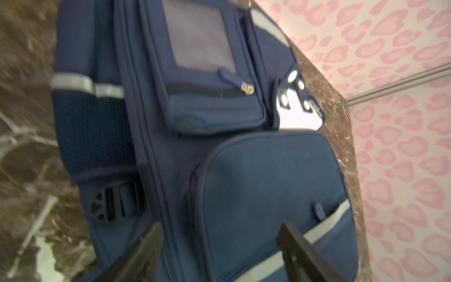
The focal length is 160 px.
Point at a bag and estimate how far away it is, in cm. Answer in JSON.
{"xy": [232, 159], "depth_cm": 13.4}
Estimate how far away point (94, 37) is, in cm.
13.5
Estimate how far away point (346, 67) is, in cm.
59.2
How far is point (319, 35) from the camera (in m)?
0.50
